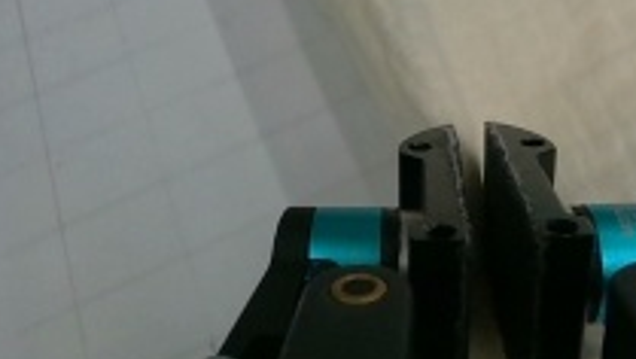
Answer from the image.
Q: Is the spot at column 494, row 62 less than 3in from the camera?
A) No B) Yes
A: A
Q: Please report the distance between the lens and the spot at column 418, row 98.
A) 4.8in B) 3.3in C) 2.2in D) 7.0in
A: A
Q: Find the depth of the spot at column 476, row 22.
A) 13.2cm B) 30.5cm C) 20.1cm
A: A
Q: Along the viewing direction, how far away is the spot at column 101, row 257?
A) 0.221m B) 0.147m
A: B
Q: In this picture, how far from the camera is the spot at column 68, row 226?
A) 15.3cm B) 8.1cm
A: A
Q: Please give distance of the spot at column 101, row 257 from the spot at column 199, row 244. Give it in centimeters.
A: 2.1cm
